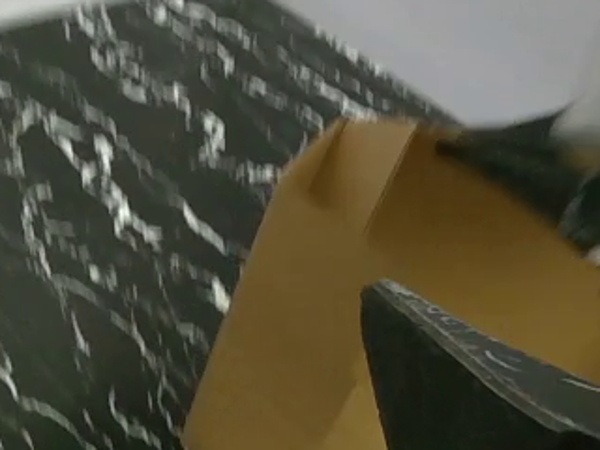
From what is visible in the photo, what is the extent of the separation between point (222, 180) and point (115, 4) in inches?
10.78

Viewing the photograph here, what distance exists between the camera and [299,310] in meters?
0.297

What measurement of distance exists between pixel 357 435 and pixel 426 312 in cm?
30.8

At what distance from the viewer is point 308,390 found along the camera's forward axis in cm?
30.7

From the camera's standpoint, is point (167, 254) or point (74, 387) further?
point (167, 254)

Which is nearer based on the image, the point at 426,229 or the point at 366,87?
the point at 426,229

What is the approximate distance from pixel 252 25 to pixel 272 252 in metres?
0.534

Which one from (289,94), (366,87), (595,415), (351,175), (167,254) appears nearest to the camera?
(595,415)

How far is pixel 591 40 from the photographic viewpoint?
0.729 m

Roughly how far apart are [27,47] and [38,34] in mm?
27

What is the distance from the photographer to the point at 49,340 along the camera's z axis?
40.5 centimetres

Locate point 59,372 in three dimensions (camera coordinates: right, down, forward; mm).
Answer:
(-133, 82, 392)

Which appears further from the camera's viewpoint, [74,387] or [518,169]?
[74,387]

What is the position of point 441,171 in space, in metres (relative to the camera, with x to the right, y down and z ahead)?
(0.055, -0.022, 0.304)

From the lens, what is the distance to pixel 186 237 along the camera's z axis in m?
0.506

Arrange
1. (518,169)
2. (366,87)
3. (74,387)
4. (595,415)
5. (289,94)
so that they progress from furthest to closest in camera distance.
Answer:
(366,87), (289,94), (74,387), (518,169), (595,415)

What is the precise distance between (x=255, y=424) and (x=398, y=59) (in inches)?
22.55

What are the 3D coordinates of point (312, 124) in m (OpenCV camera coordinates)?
(0.009, -0.091, 0.670)

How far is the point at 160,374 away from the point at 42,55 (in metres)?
0.337

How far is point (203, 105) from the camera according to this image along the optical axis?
2.077 ft

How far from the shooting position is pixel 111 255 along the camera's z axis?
46.8cm

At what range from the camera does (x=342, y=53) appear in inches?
31.43

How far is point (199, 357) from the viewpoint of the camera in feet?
1.427
